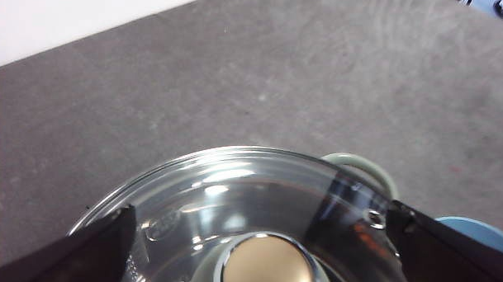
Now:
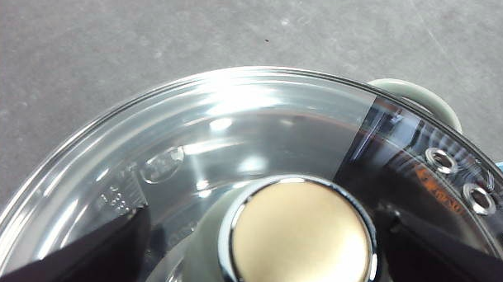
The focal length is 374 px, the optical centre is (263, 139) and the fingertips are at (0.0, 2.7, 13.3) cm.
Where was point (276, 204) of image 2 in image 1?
[252, 253]
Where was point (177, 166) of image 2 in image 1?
[174, 225]
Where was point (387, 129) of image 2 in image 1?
[338, 194]
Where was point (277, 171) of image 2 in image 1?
[254, 228]
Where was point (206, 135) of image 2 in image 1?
[199, 200]
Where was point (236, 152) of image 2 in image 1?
[223, 213]
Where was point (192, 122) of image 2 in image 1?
[187, 190]
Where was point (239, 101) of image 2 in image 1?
[224, 172]
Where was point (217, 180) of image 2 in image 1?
[207, 236]
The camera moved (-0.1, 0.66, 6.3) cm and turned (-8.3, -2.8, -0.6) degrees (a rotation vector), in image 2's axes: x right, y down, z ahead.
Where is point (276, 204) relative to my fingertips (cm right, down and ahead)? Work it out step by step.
In image 1: (252, 253)
Lens distortion: small
With the camera's turn undone = (252, 253) rotated by (8.3, 2.8, 0.6) degrees = (269, 196)
Disparity in y = 196 − 204 = -8 px, too small to triangulate
Estimated depth ≈ 11.3 cm
Right of the camera = (x − centre x) × depth / focal length = (276 − 263) × 11.3 / 374 = 0.4 cm
Down from the camera = (y − centre y) × depth / focal length = (204 − 139) × 11.3 / 374 = 2.0 cm
Offset = (right, down, depth) − fingertips = (0.4, 2.0, 11.3) − (0.0, 2.7, 13.3) = (0.4, -0.7, -2.0) cm
Between the fingers? maybe
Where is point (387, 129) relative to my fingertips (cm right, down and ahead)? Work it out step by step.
In image 1: (338, 194)
Lens distortion: small
With the camera's turn undone = (338, 194) rotated by (8.3, 2.8, 0.6) degrees = (356, 141)
Disparity in x = 356 − 387 = -31 px
Pixels from centre = 356 − 263 = 93 px
Depth = (focal length × move right − pixels from centre × move ahead) / disparity = (374 × (-0.1) − 93 × 6.3) / (-31) = (-37.4 − 585.9) / (-31) = -623.3 / (-31) = 20.1 cm
Right of the camera = (x − centre x) × depth / focal length = (387 − 263) × 20.1 / 374 = 6.7 cm
Down from the camera = (y − centre y) × depth / focal length = (129 − 139) × 20.1 / 374 = -0.5 cm
Offset = (right, down, depth) − fingertips = (6.7, -0.5, 20.1) − (0.0, 2.7, 13.3) = (6.7, -3.2, 6.8) cm
Between the fingers? no
